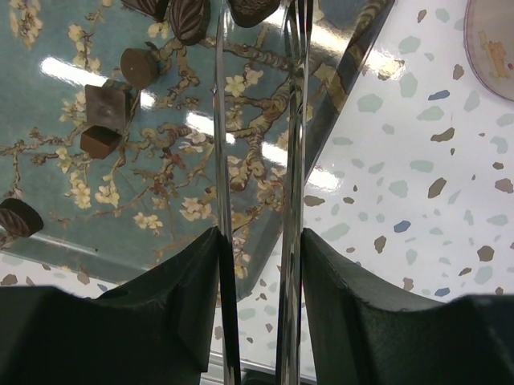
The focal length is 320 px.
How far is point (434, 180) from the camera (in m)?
0.27
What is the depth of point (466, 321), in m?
0.03
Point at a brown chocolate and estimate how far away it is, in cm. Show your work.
Pixel: (20, 220)
Edges: (7, 230), (30, 206)
Apparent size = √((30 - 7)² + (230 - 206)²) = 33 px
Real size ≈ 2.6 cm
Depth = focal length · real size / apparent size = 320 · 2.6 / 33 = 25.2 cm
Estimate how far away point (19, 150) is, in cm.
24.7
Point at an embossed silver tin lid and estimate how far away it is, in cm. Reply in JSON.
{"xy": [490, 18], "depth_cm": 20.4}
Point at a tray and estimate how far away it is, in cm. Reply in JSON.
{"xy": [120, 212], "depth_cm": 27.3}
